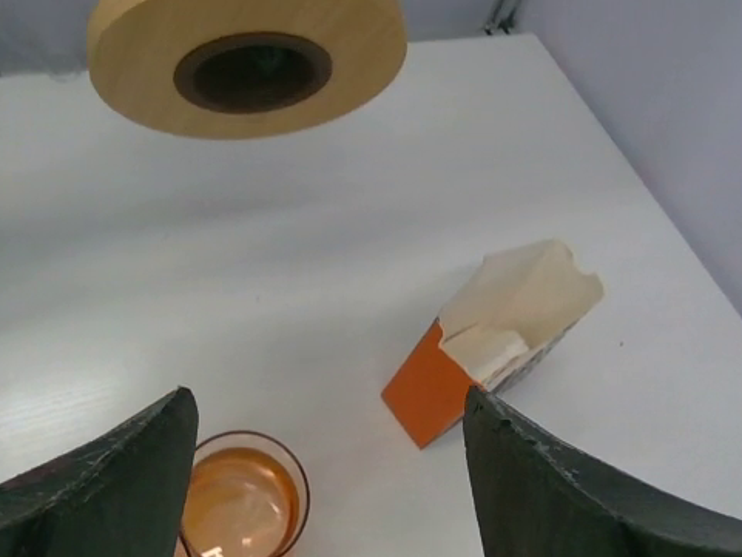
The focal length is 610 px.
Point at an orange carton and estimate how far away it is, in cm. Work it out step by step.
Pixel: (528, 293)
Edge pixels: (401, 423), (570, 250)
Span in pixels = sqrt((570 - 401)**2 + (423 - 250)**2) = 242 px
True span ~ 18.3 cm
Depth = focal length * true span / span in pixels = 610 * 18.3 / 242 = 46.1 cm
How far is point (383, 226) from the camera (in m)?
0.582
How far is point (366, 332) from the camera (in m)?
0.520
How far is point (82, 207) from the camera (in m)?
0.518
